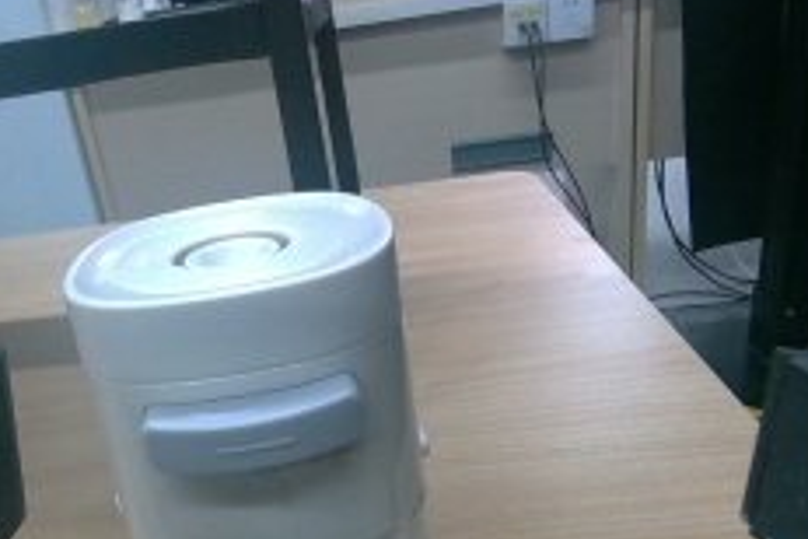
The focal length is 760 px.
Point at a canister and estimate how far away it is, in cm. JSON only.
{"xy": [274, 463], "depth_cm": 11.7}
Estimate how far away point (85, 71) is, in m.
0.26
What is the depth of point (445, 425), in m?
0.31
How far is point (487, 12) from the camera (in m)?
1.52
